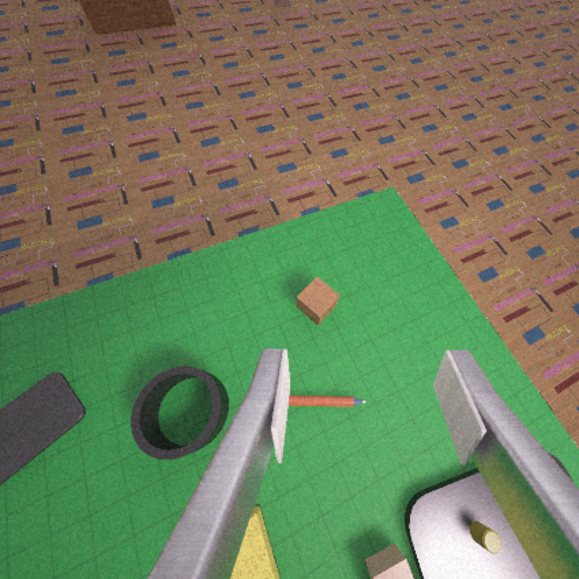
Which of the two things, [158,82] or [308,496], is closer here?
[308,496]

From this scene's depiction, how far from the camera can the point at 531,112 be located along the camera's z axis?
170.0 cm

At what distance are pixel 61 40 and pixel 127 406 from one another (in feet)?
8.744

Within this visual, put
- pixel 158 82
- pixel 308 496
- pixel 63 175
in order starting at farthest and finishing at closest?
pixel 158 82
pixel 63 175
pixel 308 496

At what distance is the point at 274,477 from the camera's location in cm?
35.5

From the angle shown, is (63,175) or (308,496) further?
(63,175)

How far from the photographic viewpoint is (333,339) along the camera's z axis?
1.352 feet

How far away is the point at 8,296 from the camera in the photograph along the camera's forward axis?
128.9 centimetres

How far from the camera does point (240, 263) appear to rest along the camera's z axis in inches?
18.18

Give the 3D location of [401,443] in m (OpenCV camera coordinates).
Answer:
(0.147, 0.195, 0.360)

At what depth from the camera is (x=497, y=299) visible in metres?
1.217

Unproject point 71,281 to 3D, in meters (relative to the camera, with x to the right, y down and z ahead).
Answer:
(-0.878, -0.041, 1.307)

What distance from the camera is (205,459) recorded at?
0.365 m

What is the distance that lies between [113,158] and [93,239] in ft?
1.596

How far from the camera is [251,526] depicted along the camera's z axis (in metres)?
0.309

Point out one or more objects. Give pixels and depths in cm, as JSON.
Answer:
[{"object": "cube", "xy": [316, 300], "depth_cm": 39.0}, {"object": "cylinder", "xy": [485, 537], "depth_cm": 29.7}, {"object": "marker", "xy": [323, 401], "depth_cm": 37.1}]

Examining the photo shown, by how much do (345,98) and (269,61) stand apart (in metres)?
0.604

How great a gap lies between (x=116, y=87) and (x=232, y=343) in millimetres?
2089
